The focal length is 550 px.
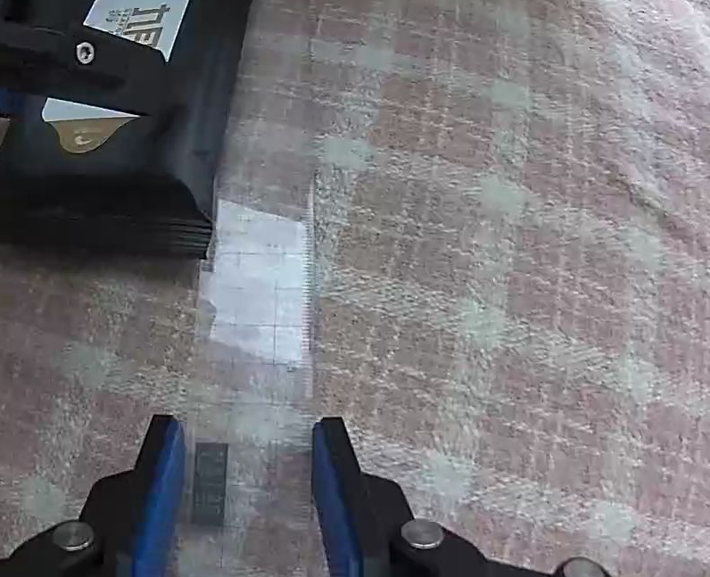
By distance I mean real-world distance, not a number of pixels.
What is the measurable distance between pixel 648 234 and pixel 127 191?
6.21 inches

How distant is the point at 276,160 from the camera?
16.1 centimetres

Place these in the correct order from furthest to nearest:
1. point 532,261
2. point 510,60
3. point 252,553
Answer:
point 510,60 > point 532,261 > point 252,553

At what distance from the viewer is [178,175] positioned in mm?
140

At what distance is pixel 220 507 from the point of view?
12.6 centimetres

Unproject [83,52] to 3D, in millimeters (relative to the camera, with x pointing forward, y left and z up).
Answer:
(99, 56, 51)

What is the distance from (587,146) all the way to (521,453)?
100 millimetres

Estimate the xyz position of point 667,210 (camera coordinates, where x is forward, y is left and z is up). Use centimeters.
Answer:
(16.0, -10.5, 2.5)

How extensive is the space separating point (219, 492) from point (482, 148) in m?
0.12

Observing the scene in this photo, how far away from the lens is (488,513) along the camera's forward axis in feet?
0.42

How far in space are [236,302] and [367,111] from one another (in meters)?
0.07

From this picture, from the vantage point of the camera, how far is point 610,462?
0.13m

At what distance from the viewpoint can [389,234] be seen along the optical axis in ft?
0.50

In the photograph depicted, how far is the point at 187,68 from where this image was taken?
0.499 feet

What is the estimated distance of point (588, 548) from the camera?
0.12 m

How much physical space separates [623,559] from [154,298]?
15.0 cm

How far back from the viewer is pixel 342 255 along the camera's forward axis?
0.15 m

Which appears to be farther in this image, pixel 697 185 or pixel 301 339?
pixel 697 185

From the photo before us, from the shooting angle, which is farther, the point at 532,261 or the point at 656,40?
the point at 656,40

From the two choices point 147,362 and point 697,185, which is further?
point 697,185

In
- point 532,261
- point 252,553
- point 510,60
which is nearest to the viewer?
point 252,553

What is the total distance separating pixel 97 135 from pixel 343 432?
0.11 meters

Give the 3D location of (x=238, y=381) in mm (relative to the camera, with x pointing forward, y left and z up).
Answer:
(137, 30, -24)
